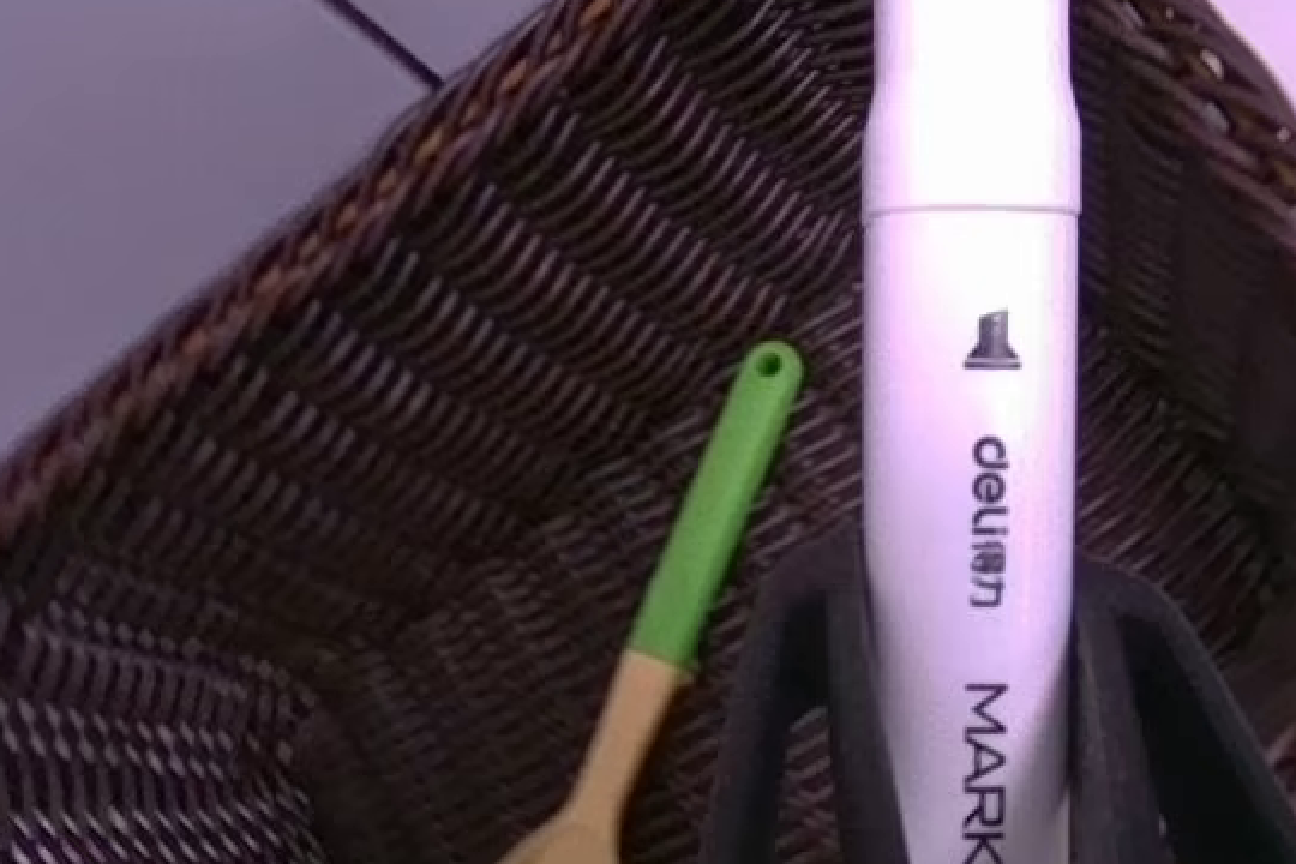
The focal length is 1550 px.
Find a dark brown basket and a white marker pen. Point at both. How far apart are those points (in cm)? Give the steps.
Dark brown basket: pixel (229, 668), depth ≈ 38.3 cm
White marker pen: pixel (975, 92), depth ≈ 12.0 cm
Offset across the image ≈ 17.0 cm
Depth offset = 38.3 − 12.0 = 26.3 cm
Distance = √(offset across the image² + depth offset²) = √(17.0² + 26.3²) = 31.3 cm
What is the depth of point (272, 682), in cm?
39.3
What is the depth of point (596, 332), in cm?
34.7
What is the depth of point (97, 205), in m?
0.29
